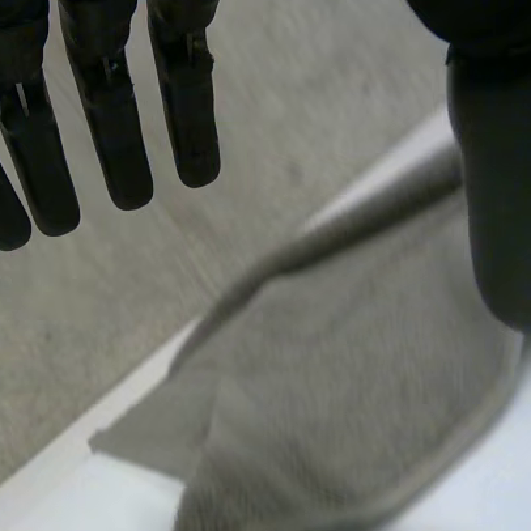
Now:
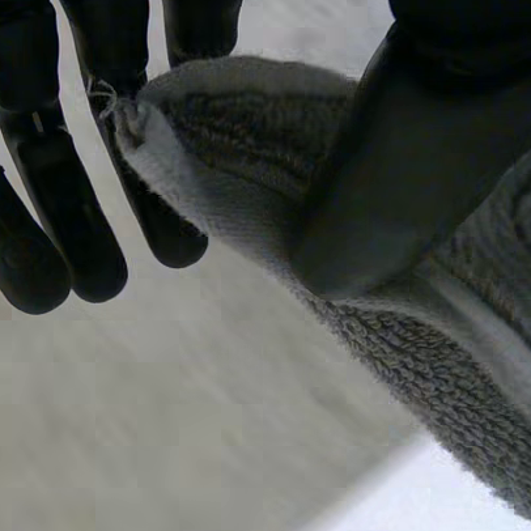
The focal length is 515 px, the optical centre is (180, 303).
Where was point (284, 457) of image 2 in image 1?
[153, 278]
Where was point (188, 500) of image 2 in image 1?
[63, 323]
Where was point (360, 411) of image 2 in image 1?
[225, 231]
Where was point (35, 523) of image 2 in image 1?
out of view
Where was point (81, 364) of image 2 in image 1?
out of view
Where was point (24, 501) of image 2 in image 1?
out of view
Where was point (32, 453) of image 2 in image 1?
out of view
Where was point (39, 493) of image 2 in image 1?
out of view
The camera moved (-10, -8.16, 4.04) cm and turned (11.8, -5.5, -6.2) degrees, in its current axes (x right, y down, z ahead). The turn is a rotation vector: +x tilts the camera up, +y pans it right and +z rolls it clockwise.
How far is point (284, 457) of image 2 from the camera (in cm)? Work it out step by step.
In image 1: (153, 278)
Lens distortion: small
Without the rotation = (153, 278) rotated by (-11.8, 5.5, 6.2) degrees = (200, 385)
Shift in x = 200 - 284 = -84 px
Pixels from centre = 200 - 180 = 20 px
Depth = (focal length · move right - pixels from centre · move ahead) / shift = (515 · (-10) - 20 · 4.04) / (-84) = (-5150 - 80.8) / (-84) = -5230.8 / (-84) = 62.3 cm
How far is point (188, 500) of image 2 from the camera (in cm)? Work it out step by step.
In image 1: (63, 323)
Lens distortion: small
Without the rotation = (63, 323) rotated by (-11.8, 5.5, 6.2) degrees = (104, 420)
Shift in x = 104 - 188 = -84 px
Pixels from centre = 104 - 180 = -76 px
Depth = (focal length · move right - pixels from centre · move ahead) / shift = (515 · (-10) - (-76) · 4.04) / (-84) = (-5150 - (-307.04)) / (-84) = -4842.96 / (-84) = 57.7 cm
